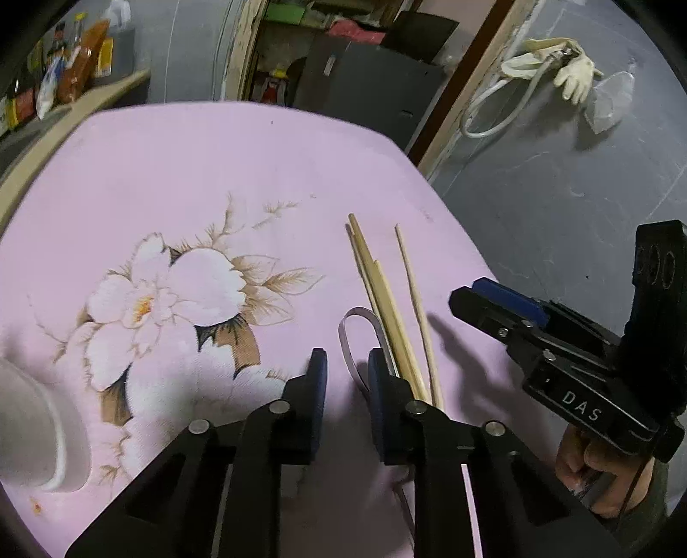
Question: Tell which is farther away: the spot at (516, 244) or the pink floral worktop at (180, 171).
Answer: the spot at (516, 244)

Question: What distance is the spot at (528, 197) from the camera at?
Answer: 637 mm

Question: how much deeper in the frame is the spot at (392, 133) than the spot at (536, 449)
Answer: 991 mm

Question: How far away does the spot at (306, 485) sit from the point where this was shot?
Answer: 92 mm

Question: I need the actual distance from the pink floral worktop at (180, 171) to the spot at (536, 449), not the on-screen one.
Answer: 358 mm

